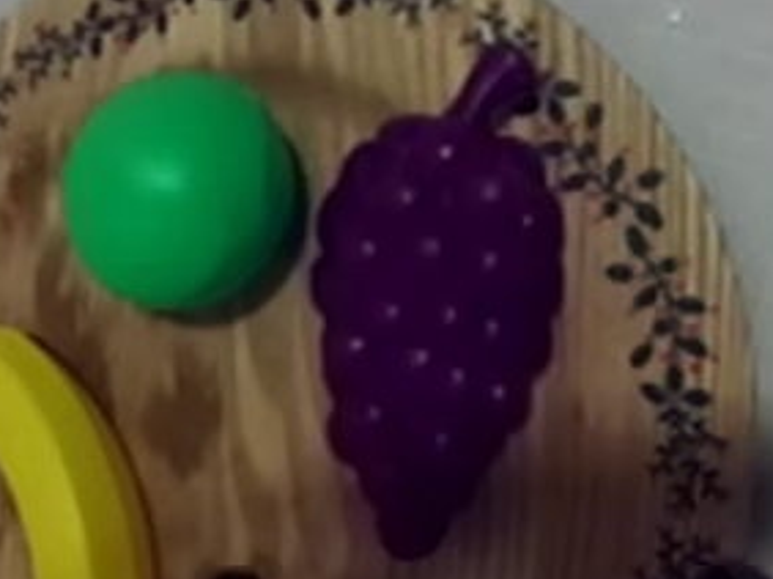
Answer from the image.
[INFO] width of the green round toy fruit seen at <179, 174> in scene: 6.6 cm.
[INFO] camera range to the green round toy fruit seen at <179, 174>: 28.1 cm.
[INFO] depth at the wooden board seen at <338, 9>: 32.4 cm.
